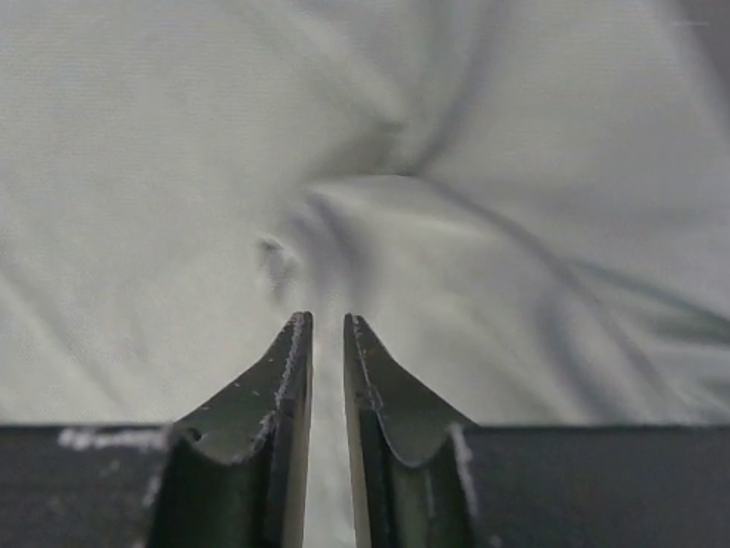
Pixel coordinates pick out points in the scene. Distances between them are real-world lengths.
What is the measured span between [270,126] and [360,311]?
77 millimetres

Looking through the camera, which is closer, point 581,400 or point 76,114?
point 76,114

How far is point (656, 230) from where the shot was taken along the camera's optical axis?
20.9cm

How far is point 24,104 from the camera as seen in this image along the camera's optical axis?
194mm

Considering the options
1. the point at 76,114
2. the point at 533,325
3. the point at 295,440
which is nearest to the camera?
the point at 295,440

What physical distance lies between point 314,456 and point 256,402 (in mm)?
156

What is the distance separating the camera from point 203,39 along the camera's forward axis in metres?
0.189

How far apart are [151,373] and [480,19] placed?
0.577 ft

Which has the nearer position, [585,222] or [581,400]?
[585,222]

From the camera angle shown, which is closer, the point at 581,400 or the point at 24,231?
the point at 24,231

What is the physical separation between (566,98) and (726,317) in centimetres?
10.2

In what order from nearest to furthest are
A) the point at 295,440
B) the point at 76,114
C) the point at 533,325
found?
the point at 295,440 < the point at 76,114 < the point at 533,325

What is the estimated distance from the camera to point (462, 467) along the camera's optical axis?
0.035m

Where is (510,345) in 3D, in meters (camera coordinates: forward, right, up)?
(0.228, 0.056, -0.028)

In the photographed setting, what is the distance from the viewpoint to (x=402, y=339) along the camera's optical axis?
0.728 ft

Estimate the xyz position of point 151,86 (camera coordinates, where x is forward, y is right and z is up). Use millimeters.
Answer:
(193, -73, 64)

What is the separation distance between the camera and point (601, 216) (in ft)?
0.679

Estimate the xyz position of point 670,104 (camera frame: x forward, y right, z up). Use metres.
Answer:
(0.197, 0.102, 0.057)

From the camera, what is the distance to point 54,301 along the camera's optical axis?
21.5 cm

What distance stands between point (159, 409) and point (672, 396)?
20.2cm

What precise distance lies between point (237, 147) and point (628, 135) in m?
0.134

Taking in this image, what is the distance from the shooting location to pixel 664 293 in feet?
0.709

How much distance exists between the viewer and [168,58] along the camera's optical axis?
0.190 meters
